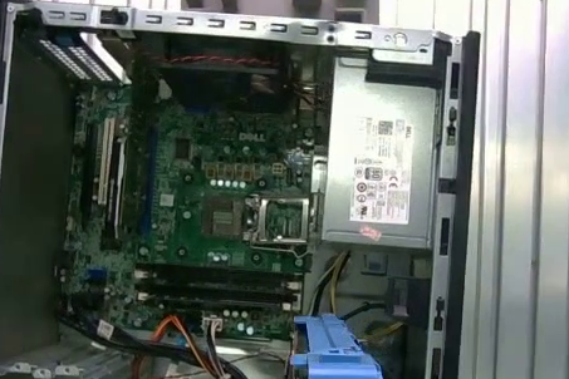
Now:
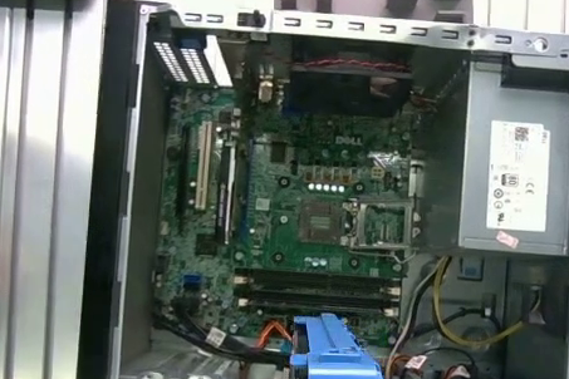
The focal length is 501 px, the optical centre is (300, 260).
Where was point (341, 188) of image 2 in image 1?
[242, 184]
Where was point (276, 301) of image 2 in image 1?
[178, 296]
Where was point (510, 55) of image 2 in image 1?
[371, 50]
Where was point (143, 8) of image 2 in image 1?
[10, 6]
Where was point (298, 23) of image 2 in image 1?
[159, 20]
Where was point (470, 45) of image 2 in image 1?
[330, 41]
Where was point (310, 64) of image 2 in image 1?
[175, 61]
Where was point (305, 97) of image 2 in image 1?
[193, 93]
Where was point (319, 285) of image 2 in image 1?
[222, 280]
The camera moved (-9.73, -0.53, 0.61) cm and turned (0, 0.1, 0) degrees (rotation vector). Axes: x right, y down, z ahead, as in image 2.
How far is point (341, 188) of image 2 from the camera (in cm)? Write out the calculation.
In image 1: (242, 184)
Lens distortion: small
Without the rotation = (242, 184) rotated by (0, -0.1, 0) degrees = (241, 184)
Shift in x = 241 - 341 = -100 px
Pixels from centre = 241 - 300 = -59 px
Depth = (focal length · move right - pixels from centre · move ahead) / shift = (501 · (-9.73) - (-59) · 0.61) / (-100) = (-4874.73 - (-35.99)) / (-100) = -4838.74 / (-100) = 48.4 cm
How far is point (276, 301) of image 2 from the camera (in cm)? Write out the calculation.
In image 1: (178, 296)
Lens distortion: small
Without the rotation = (178, 296) rotated by (0, -0.1, 0) degrees = (177, 296)
Shift in x = 177 - 276 = -99 px
Pixels from centre = 177 - 300 = -123 px
Depth = (focal length · move right - pixels from centre · move ahead) / shift = (501 · (-9.73) - (-123) · 0.61) / (-99) = (-4874.73 - (-75.03)) / (-99) = -4799.7 / (-99) = 48.5 cm
